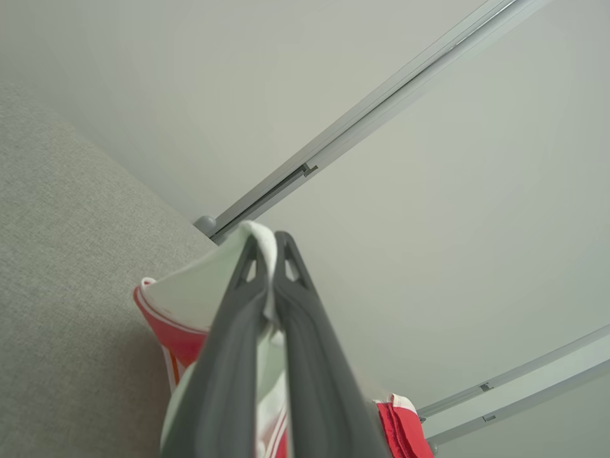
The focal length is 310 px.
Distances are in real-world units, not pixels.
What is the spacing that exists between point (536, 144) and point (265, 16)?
649 mm

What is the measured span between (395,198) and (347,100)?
262mm

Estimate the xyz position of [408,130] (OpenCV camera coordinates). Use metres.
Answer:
(0.221, -0.212, 0.679)

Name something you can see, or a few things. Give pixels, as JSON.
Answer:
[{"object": "sleeve", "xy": [190, 292]}]

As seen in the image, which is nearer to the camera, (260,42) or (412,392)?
(260,42)

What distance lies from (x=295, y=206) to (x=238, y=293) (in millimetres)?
673

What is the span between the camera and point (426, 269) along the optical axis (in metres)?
0.882

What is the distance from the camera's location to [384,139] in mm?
685

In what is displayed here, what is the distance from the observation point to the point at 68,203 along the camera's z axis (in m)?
0.247

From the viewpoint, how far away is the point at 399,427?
481mm

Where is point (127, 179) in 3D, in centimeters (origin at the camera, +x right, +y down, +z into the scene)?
(-20.2, -5.7, 33.7)

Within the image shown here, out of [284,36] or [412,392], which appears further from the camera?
[412,392]

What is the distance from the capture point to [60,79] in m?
0.543

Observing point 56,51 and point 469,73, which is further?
point 469,73

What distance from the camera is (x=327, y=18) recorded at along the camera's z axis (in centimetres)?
54.8

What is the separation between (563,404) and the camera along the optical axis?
1094 mm

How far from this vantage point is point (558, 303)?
999mm

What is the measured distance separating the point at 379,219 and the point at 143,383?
662 mm
